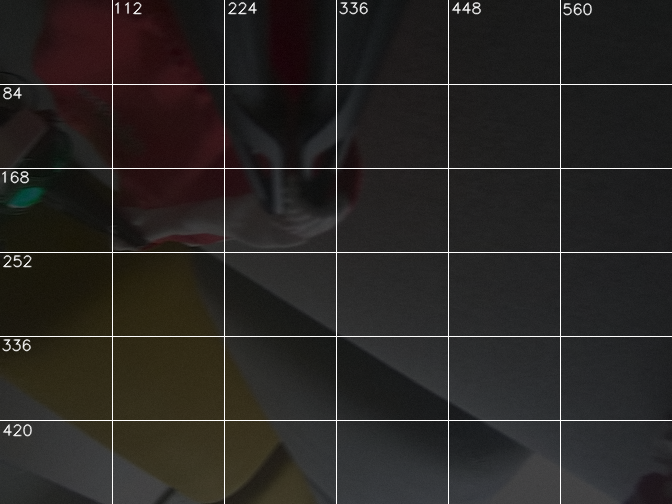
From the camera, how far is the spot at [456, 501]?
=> 20.8 inches.
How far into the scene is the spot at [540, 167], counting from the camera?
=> 5.5 inches.
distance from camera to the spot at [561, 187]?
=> 5.5 inches.
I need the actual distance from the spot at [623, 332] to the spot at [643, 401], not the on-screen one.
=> 1.7 inches.
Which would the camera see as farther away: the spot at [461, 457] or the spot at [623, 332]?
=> The spot at [461, 457].
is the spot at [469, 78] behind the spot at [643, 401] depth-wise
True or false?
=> False.
